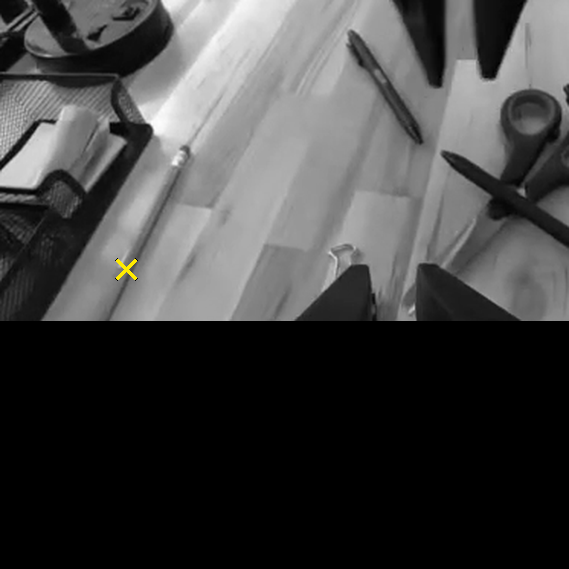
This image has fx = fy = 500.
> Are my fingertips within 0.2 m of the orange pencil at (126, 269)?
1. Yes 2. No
2
